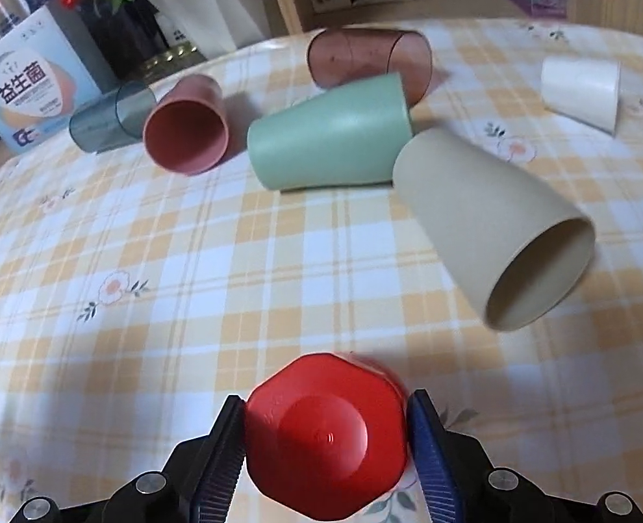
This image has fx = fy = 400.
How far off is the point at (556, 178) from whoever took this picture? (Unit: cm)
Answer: The camera is 24.5 centimeters from the point at (556, 178).
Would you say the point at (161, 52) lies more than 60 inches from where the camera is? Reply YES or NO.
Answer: NO
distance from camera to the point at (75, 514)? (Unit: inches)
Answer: Approximately 2.4 inches.
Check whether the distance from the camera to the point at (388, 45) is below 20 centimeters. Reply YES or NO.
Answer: NO
